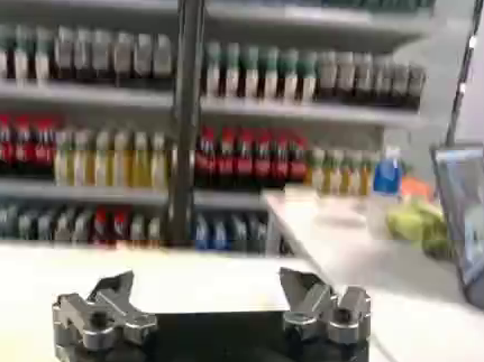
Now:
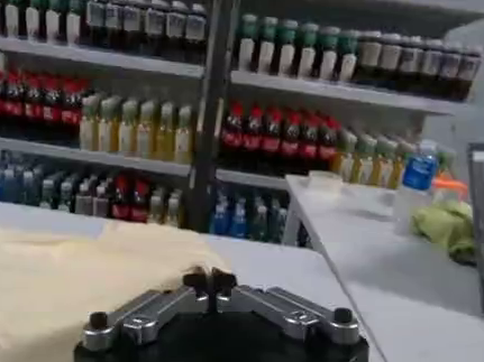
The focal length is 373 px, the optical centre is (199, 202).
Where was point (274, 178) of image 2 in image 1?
[250, 199]
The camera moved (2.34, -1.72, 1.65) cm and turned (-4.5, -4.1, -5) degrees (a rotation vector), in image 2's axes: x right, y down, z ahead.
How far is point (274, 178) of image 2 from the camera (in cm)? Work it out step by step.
In image 1: (250, 199)
Lens distortion: small
Corrected for the turn = (250, 199) rotated by (4.5, 4.1, 5) degrees = (279, 175)
Parallax in x = 279 - 274 = 5 px, too small to triangulate
Estimated depth ~ 136.7 cm
